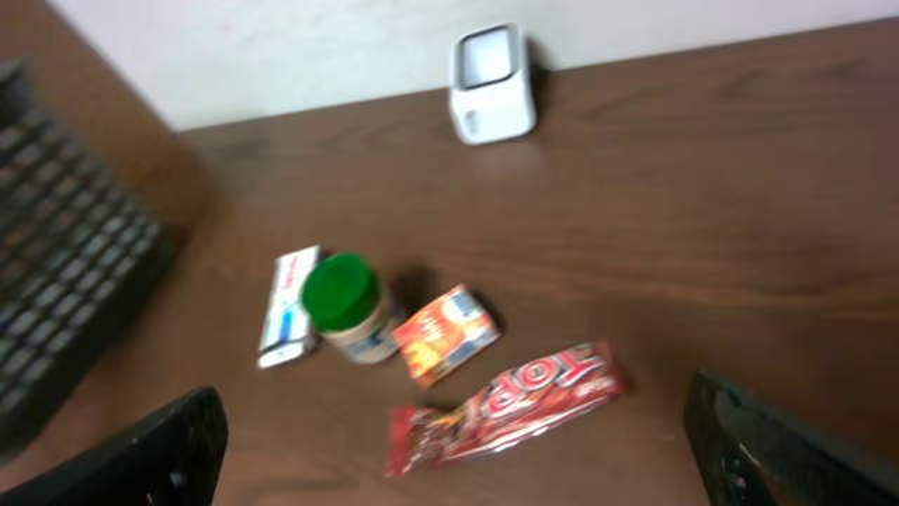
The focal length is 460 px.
If the gripper's shell got scuffed by the snack packet at 544,392, which side, left or right in the camera's view, would the scuff least likely be on? -> left
From the camera's view, if the gripper moved a little rightward, would the space between it and the snack packet at 544,392 get smaller or larger? -> smaller
